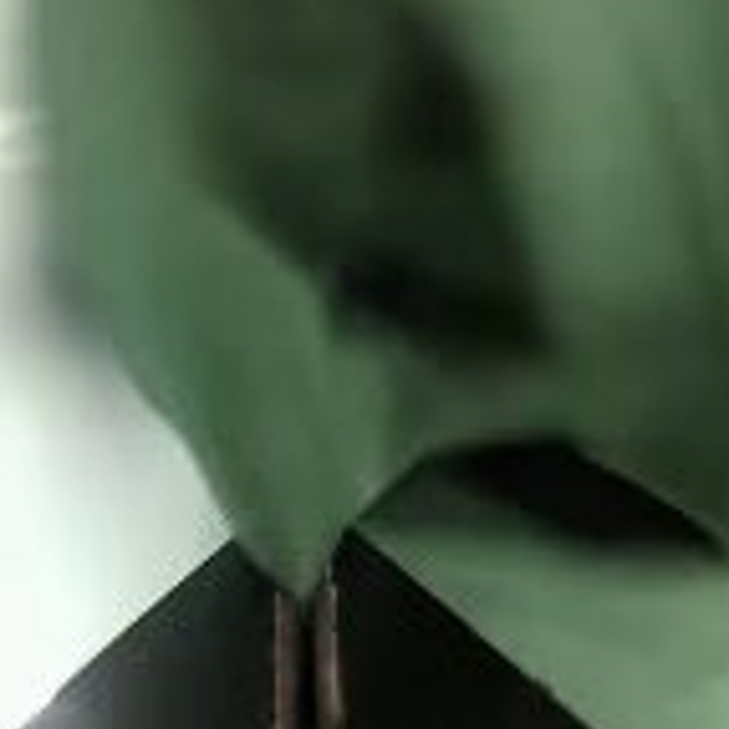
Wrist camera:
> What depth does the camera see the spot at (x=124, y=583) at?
201 millimeters
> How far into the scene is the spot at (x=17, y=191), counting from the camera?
164 millimeters
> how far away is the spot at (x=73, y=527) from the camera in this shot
193 millimeters
